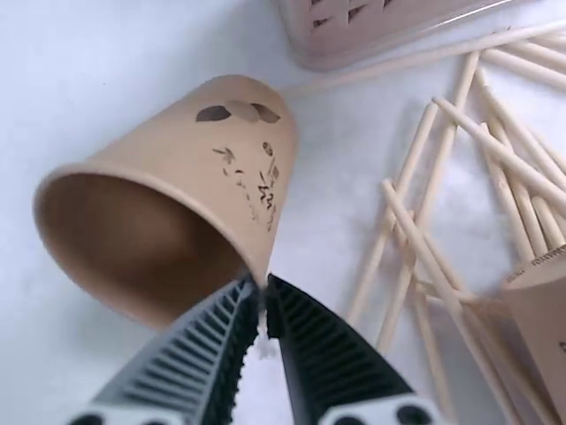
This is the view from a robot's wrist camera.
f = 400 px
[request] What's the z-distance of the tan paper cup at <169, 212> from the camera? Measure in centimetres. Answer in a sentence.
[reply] The camera is separated from the tan paper cup at <169, 212> by 16.3 centimetres.
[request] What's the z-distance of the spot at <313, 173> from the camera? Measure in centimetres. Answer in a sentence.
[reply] The camera is separated from the spot at <313, 173> by 19.3 centimetres.
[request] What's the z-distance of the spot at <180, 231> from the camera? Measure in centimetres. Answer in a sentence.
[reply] The camera is separated from the spot at <180, 231> by 16.5 centimetres.
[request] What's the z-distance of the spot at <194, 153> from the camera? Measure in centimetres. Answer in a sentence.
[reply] The camera is separated from the spot at <194, 153> by 11.2 centimetres.
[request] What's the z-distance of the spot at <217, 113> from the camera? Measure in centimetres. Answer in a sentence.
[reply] The camera is separated from the spot at <217, 113> by 13.4 centimetres.
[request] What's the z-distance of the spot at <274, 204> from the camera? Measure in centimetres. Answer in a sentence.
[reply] The camera is separated from the spot at <274, 204> by 13.7 centimetres.
